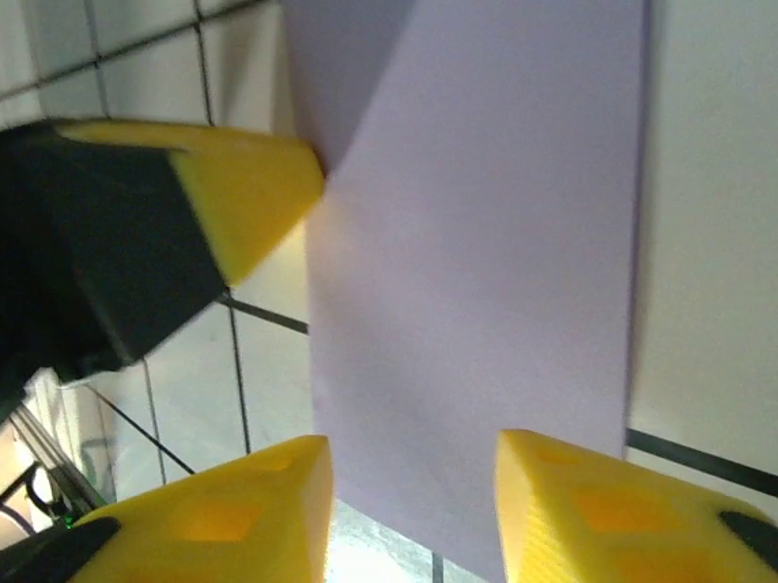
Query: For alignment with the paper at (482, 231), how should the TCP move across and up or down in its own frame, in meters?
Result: Move the gripper 0.016 m to the right and 0.025 m up.
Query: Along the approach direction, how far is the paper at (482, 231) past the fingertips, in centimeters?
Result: About 4.1 cm.
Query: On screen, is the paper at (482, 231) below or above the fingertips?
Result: The paper at (482, 231) appears above the fingertips in the shot.
